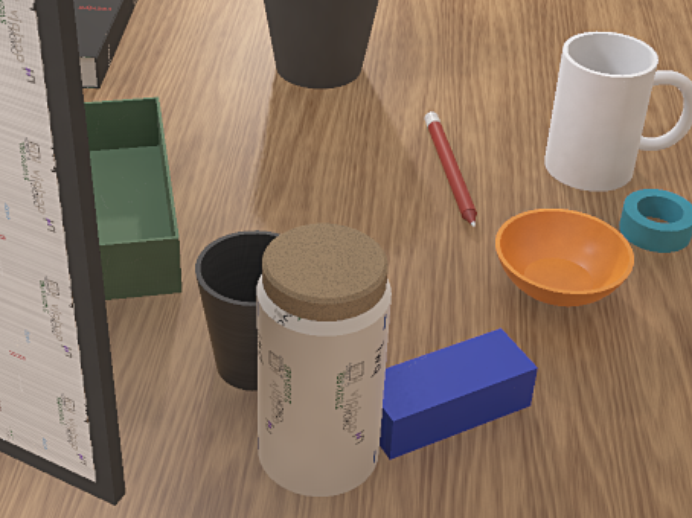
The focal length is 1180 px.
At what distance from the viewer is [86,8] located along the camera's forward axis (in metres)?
1.01

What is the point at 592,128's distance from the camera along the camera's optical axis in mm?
847

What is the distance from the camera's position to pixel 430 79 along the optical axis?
3.274ft

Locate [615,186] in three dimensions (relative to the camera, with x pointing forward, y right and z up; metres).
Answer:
(0.881, 0.199, 0.054)

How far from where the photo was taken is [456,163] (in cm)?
88.3

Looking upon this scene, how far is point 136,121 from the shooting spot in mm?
881

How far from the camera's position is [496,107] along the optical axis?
0.97m

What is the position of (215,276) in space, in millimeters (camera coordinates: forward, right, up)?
(699, -78, -10)

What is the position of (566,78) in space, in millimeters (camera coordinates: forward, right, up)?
(843, 158, 129)

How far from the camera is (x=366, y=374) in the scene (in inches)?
23.36

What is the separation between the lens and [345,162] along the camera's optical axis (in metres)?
0.90

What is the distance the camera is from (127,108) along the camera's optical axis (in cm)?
87.3
